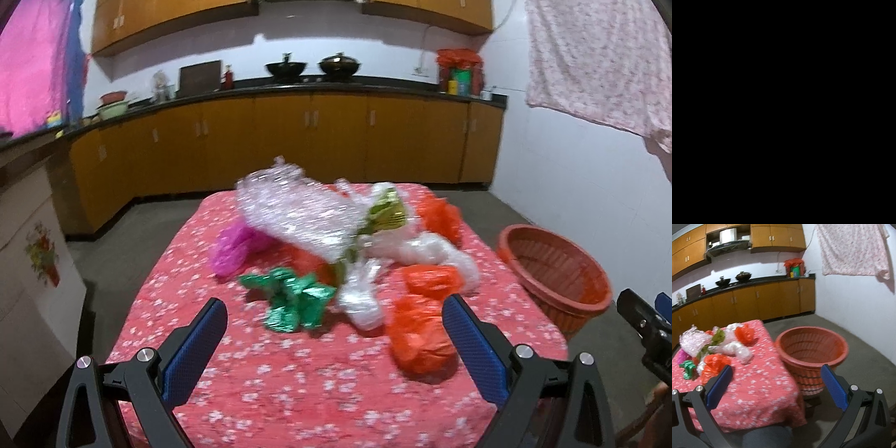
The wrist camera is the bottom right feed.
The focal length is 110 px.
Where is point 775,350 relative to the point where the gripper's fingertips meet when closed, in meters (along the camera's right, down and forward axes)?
(-0.022, 0.012, 0.229)

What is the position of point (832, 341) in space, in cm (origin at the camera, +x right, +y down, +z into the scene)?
(21.6, 2.4, 43.7)

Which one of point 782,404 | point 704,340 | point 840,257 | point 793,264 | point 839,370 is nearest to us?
point 782,404

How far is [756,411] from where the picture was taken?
180 millimetres

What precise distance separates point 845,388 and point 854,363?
1.063m

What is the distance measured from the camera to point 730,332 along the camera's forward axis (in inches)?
15.09

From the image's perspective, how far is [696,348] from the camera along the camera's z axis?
25.4 cm

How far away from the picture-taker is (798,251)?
1851mm

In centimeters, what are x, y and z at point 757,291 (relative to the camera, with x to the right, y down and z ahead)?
(-42.6, -74.0, 160.8)

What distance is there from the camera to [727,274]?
1.691m

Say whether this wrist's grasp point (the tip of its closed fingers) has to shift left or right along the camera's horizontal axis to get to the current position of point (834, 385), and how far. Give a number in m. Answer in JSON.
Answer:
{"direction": "right", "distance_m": 0.052}

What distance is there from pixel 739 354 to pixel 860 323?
1.465 meters

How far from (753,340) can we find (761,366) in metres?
0.165

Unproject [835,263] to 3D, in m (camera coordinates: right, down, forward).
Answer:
(0.813, -1.110, 1.201)

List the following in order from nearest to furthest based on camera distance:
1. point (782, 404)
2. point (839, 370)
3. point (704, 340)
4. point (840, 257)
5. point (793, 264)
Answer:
1. point (782, 404)
2. point (704, 340)
3. point (839, 370)
4. point (840, 257)
5. point (793, 264)

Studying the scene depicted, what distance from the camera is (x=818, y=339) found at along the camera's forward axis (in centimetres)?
50.3

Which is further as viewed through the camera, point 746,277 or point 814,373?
point 746,277

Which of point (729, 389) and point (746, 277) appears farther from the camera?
point (746, 277)

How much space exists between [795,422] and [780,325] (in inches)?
64.83

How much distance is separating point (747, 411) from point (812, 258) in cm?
231.5

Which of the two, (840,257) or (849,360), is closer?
(849,360)

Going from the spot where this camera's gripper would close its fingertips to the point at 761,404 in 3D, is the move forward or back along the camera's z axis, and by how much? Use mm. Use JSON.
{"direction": "forward", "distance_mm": 62}

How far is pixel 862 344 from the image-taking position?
1.106 m

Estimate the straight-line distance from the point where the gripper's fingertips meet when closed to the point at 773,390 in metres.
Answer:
0.130

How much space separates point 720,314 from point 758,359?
5.366 ft

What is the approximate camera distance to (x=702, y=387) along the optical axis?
5.6cm

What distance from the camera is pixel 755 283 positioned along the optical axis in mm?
1537
